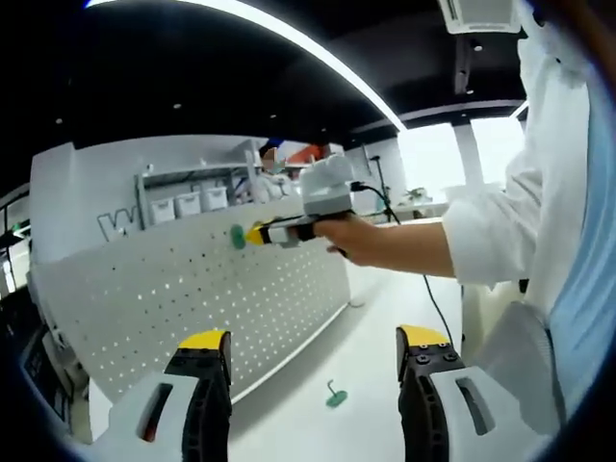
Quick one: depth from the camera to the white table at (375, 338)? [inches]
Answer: 17.8 inches.
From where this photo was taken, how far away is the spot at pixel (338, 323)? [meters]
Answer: 0.557 meters.
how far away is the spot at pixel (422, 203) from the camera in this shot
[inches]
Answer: 124.1 inches.
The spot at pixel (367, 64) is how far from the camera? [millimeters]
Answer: 2188 millimeters.
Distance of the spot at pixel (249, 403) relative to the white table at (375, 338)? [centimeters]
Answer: 33.8 centimeters.
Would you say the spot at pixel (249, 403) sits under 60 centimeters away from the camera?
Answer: Yes.
